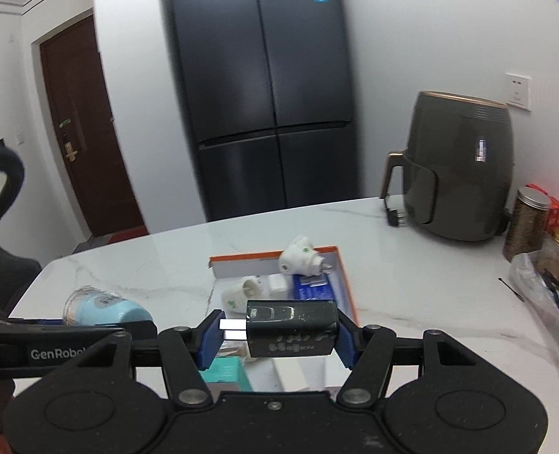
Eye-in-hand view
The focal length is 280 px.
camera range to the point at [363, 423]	44 millimetres
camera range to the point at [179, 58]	1166 millimetres
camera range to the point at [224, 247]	614 millimetres
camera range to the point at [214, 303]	454 millimetres
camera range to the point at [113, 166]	2097 millimetres
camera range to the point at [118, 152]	2049 millimetres
